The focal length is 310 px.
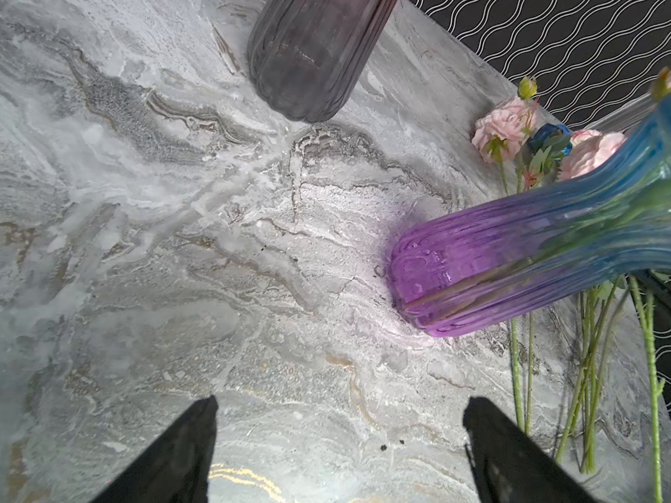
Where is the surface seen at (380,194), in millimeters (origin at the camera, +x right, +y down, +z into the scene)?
(49, -59, 341)

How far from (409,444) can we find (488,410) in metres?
0.212

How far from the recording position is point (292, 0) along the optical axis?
0.765 ft

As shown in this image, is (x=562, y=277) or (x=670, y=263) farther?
(x=562, y=277)

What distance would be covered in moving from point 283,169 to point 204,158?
6.8 cm

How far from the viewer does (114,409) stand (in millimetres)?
182

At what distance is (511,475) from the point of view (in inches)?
2.96

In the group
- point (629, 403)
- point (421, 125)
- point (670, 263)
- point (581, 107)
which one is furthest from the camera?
point (581, 107)

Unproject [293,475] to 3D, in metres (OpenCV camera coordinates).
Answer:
(-0.028, 0.140, 0.216)

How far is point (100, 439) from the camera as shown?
17.5 centimetres

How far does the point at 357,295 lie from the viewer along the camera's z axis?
286mm

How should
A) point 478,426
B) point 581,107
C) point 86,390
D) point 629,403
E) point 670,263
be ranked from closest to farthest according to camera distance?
1. point 478,426
2. point 670,263
3. point 86,390
4. point 629,403
5. point 581,107

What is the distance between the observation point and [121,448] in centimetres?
17.8

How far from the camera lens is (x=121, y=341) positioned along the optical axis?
19.3cm

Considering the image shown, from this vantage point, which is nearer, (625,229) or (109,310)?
(625,229)

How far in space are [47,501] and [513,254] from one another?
11.38 inches

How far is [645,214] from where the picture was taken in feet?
0.489

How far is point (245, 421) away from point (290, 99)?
9.62 inches

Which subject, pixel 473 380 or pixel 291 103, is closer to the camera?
pixel 291 103

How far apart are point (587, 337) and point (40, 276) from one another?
622mm

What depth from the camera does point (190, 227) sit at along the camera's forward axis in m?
0.232

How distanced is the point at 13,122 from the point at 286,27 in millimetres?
191

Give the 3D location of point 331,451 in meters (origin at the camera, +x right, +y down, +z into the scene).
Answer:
(-0.003, 0.136, 0.232)
